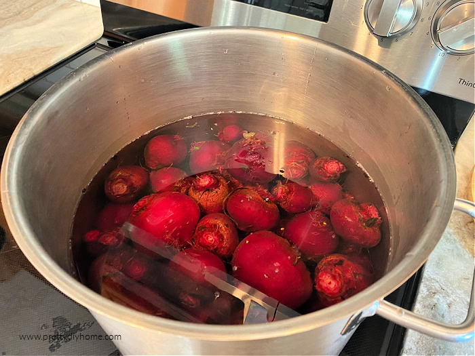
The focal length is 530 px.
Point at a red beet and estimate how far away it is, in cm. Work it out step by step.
Pixel: (272, 268)
Opposite edges: (240, 242), (308, 297)
Size in the image = √((308 − 240)² + (297 − 242)²) = 87 px
Physical size ≈ 7.0 cm
Distance = focal length × physical size ÷ size in the image = 530 × 7.0 ÷ 87 = 42.6 cm
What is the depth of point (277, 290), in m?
0.416
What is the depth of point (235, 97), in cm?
58.8
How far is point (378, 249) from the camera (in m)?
0.470
